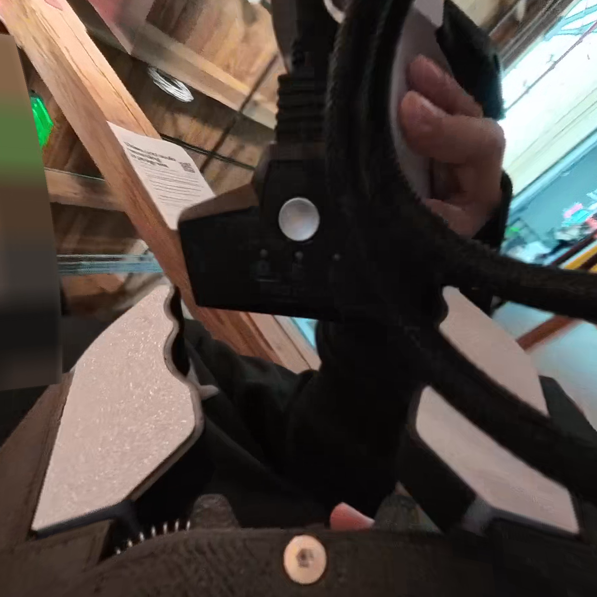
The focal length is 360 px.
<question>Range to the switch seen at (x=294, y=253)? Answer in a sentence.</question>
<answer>Looking through the camera, the switch seen at (x=294, y=253) is about 13.2 cm away.</answer>
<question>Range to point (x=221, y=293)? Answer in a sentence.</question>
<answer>Looking through the camera, point (x=221, y=293) is about 14.4 cm away.</answer>
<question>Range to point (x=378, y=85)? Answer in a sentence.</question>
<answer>Looking through the camera, point (x=378, y=85) is about 8.8 cm away.</answer>
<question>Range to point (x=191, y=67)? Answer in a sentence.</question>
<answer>Looking through the camera, point (x=191, y=67) is about 251.1 cm away.</answer>
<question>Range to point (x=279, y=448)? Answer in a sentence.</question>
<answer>Looking through the camera, point (x=279, y=448) is about 36.8 cm away.</answer>
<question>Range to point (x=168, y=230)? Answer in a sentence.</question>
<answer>Looking through the camera, point (x=168, y=230) is about 107.3 cm away.</answer>
